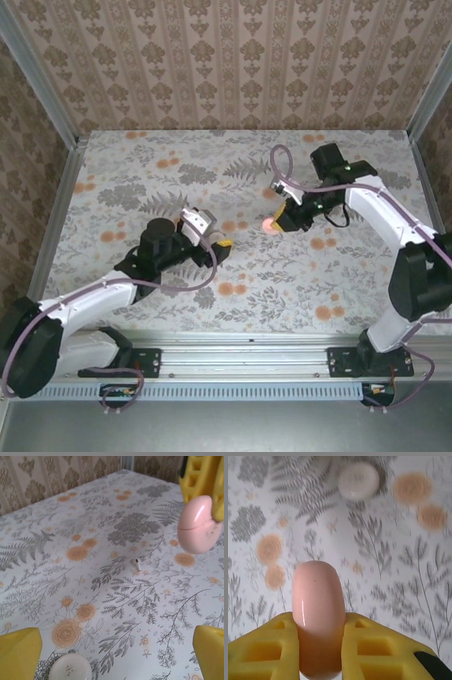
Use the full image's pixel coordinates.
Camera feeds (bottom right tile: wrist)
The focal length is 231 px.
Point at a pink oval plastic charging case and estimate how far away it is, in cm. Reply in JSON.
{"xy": [316, 601], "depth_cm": 8.2}
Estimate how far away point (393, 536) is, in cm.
25.8
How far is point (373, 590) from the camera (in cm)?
24.9
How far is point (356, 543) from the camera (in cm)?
27.1
